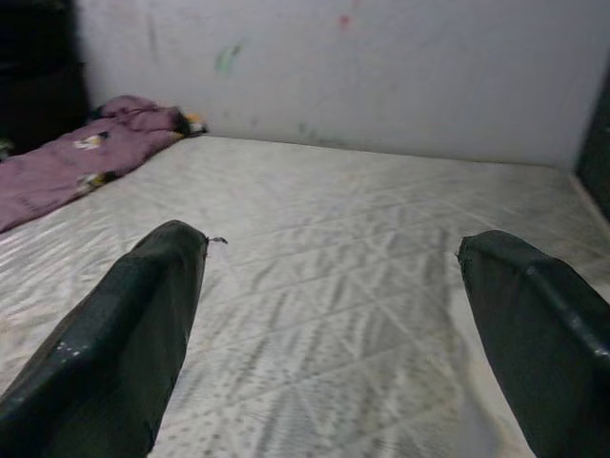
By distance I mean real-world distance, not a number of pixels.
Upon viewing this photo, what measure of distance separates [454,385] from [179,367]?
1.687ft

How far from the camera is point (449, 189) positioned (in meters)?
1.011

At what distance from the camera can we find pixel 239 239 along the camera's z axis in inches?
32.83

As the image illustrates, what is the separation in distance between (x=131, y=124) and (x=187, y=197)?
0.651 m

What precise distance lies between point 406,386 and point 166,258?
0.508 meters

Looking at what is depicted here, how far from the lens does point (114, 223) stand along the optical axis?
0.918 meters

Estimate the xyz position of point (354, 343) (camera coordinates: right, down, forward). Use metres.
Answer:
(0.073, 0.174, 0.575)

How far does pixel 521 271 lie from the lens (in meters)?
0.075

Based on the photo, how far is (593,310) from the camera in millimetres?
63

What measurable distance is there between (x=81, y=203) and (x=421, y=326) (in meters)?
0.906

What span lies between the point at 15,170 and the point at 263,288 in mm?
1002

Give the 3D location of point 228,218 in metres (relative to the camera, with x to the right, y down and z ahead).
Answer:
(-0.180, -0.015, 0.912)

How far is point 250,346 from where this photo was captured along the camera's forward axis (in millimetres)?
573

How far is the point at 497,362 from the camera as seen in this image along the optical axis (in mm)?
86

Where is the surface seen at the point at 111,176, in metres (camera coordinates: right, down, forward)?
(-0.575, -0.144, 1.148)

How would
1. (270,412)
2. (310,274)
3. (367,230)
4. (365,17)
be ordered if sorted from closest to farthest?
(270,412), (310,274), (367,230), (365,17)

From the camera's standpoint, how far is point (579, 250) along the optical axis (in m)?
0.762

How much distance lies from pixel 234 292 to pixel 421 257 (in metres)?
0.365

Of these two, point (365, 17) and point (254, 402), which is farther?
point (365, 17)

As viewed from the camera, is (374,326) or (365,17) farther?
(365,17)

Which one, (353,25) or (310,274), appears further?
(353,25)

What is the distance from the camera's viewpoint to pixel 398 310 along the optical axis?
0.633 m

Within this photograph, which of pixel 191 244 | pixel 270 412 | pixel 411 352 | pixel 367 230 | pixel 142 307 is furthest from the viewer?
pixel 367 230
